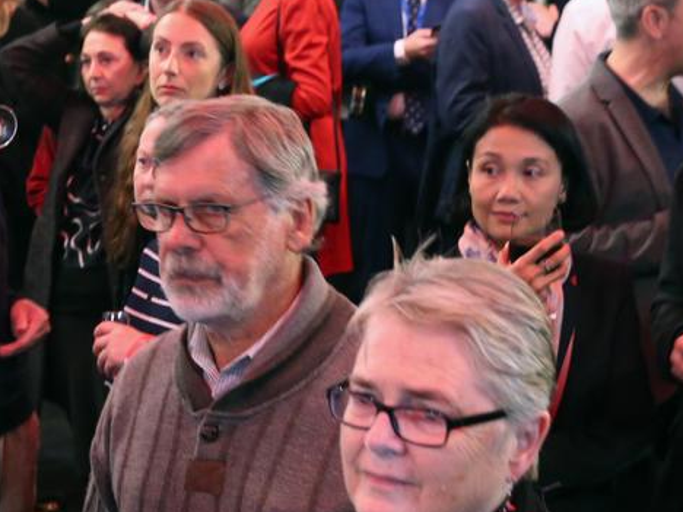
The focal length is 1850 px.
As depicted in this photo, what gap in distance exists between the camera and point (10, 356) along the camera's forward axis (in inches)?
145

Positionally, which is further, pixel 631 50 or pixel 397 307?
pixel 631 50

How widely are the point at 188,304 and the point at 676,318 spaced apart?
1018 mm

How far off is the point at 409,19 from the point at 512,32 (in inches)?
25.8

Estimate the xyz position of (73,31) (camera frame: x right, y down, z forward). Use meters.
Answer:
(-0.71, -0.60, 4.87)

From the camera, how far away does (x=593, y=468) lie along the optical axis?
3.11 metres

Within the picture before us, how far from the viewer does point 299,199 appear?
251cm

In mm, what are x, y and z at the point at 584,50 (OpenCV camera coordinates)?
(597, -508, 4647)

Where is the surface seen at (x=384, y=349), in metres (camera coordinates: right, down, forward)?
(0.04, 0.09, 1.84)

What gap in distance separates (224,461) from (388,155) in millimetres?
3273

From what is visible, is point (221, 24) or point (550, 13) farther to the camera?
point (550, 13)

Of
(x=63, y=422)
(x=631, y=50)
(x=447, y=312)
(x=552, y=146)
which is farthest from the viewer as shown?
(x=63, y=422)

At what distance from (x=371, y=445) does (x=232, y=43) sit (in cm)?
233

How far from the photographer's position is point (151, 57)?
4.01 metres

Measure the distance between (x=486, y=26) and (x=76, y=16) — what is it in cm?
244

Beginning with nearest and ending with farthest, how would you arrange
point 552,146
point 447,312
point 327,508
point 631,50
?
point 447,312 < point 327,508 < point 552,146 < point 631,50

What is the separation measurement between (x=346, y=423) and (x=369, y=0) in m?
3.82

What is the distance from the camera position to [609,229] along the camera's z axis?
3.61 metres

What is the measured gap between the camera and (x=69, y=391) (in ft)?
14.7

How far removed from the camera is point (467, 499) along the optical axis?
1.81 meters

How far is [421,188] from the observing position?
5.06 m

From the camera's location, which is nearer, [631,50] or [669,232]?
[669,232]

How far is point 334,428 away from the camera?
2338 millimetres
